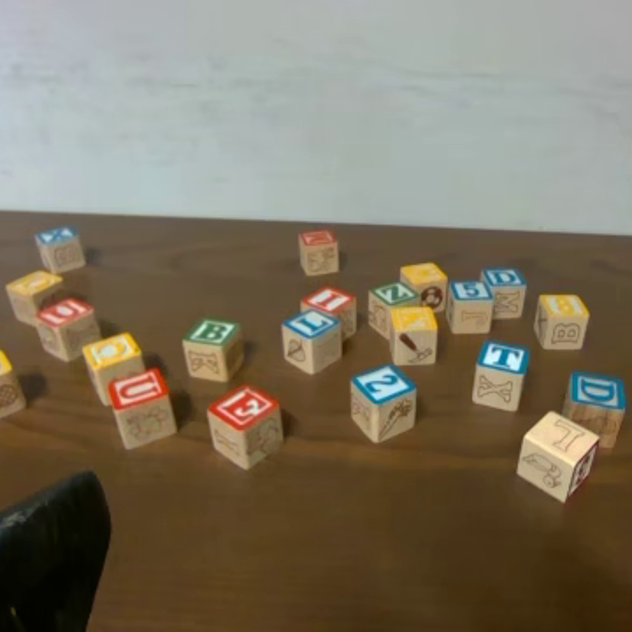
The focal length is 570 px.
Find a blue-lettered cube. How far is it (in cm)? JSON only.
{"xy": [381, 397], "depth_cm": 32.7}
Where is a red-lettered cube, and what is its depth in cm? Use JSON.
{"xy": [244, 415], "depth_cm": 31.4}
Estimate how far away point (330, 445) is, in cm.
33.8
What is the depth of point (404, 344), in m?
0.400
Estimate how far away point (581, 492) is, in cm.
31.0
